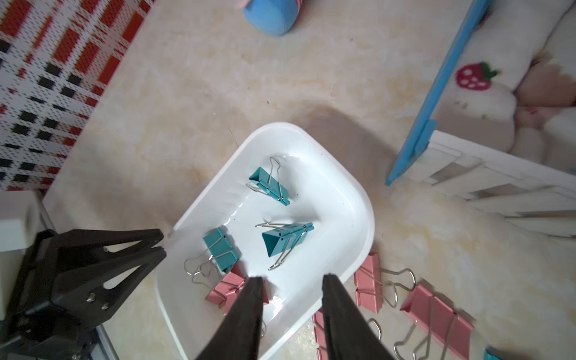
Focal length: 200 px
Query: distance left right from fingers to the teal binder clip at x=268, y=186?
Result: Should be 0.026 metres to the left.
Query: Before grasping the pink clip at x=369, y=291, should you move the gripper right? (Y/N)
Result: Y
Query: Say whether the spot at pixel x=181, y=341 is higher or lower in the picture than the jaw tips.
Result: The spot at pixel x=181, y=341 is lower in the picture.
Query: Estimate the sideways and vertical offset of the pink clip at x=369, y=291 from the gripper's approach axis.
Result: Shift 0.080 metres to the right and 0.101 metres down.
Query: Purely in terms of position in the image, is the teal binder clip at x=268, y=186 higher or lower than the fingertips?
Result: The teal binder clip at x=268, y=186 is higher in the image.
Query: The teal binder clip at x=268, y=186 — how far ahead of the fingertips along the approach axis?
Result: Approx. 0.146 metres.
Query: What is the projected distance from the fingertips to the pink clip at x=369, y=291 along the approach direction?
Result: 0.074 metres ahead.
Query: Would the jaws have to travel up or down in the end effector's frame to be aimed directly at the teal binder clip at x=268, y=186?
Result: The gripper should go down.
